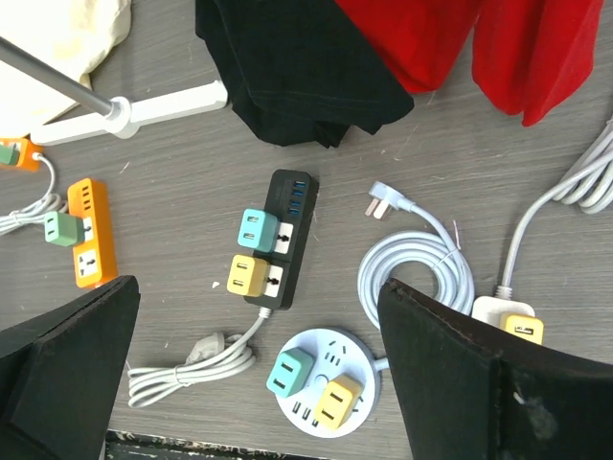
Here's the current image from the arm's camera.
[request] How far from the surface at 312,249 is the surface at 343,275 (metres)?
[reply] From the surface at 343,275 to the surface at 312,249 it is 0.047 m.
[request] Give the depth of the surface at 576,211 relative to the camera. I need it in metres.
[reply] Judging by eye, the surface at 576,211 is 0.406 m from the camera.
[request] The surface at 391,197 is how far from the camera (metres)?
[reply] The depth of the surface at 391,197 is 0.431 m.
